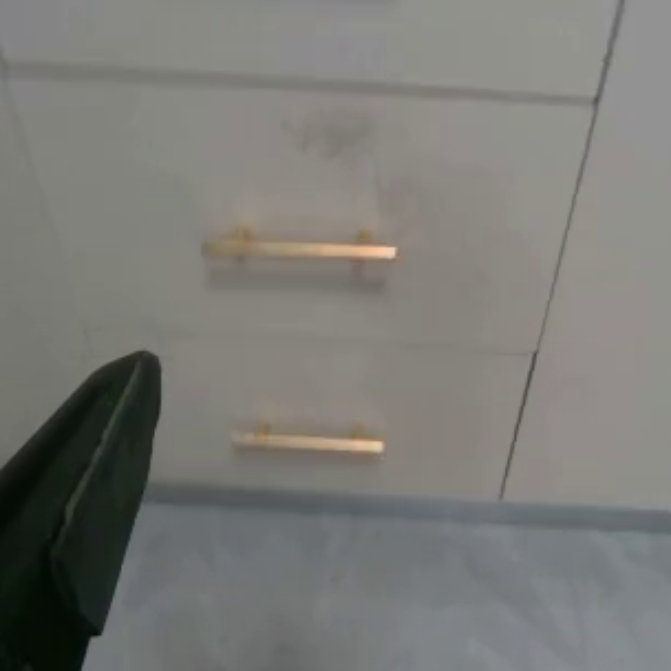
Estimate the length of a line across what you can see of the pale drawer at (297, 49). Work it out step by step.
True span ≈ 40.7 cm
Edges: (1, 49), (605, 49)
Span in pixels = 605 - 1 = 604 px
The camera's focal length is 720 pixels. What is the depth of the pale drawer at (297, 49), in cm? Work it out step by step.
Distance = focal length × true span / span in pixels = 720 × 40.7 / 604 = 48.5 cm
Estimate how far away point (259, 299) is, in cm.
64.2
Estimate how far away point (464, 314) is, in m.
0.655
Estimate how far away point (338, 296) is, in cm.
64.1
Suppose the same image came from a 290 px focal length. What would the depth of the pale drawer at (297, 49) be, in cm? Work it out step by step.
Distance = focal length × true span / span in pixels = 290 × 40.7 / 604 = 19.5 cm
